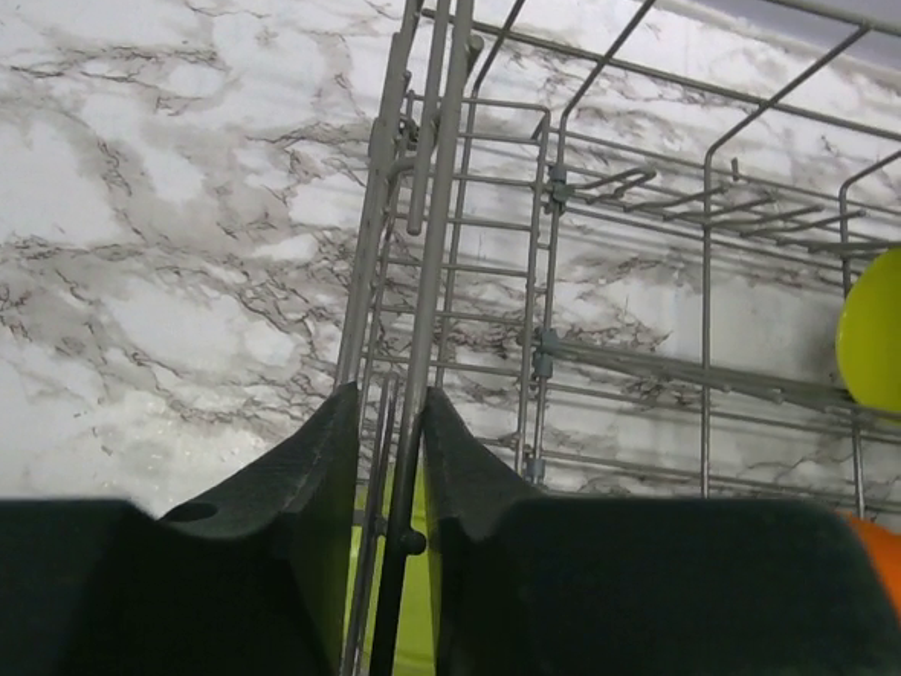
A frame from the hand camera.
The Euclidean distance from the gripper fingertips to the yellow-green bowl at pixel x=868, y=331 is 0.378 m.
